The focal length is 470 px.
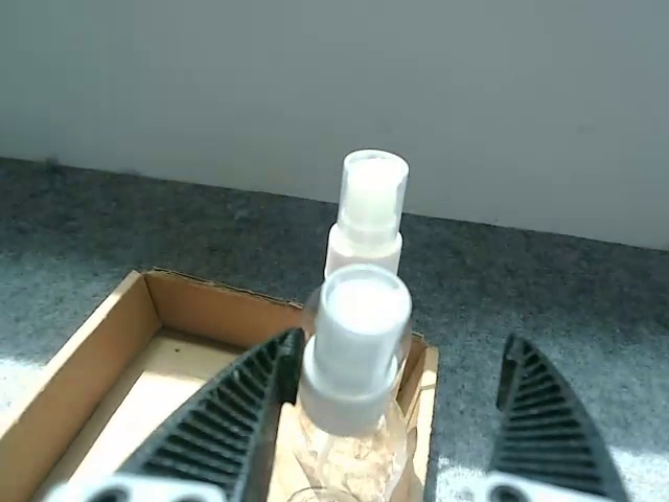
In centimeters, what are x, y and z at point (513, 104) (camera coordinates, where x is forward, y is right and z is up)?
(29.4, 10.4, 9.2)

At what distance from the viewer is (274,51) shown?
0.289 metres

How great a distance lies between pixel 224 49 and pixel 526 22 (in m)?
0.177

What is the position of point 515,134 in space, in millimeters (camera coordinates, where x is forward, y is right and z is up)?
(308, 111, 76)

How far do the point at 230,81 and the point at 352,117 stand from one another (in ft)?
0.270

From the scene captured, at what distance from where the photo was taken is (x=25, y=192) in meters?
0.335

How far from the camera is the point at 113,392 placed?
22.6 cm

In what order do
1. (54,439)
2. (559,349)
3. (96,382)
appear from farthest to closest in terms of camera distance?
(559,349) → (96,382) → (54,439)

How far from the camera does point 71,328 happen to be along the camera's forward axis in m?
0.254

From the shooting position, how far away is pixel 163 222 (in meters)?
0.325

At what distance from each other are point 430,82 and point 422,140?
0.132 ft

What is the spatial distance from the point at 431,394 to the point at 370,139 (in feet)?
0.611

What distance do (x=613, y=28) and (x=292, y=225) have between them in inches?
8.89

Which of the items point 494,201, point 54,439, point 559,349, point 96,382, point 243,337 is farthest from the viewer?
point 494,201

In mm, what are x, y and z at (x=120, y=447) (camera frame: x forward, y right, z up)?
(207, -99, -86)

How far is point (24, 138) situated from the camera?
0.352m

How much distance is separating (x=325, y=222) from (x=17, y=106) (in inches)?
9.19

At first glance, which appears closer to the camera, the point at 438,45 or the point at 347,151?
the point at 438,45

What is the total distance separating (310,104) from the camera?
309 mm

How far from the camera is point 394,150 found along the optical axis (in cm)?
32.5

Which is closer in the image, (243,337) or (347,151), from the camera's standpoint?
(243,337)

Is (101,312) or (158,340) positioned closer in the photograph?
(101,312)

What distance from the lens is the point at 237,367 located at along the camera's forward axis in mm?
106
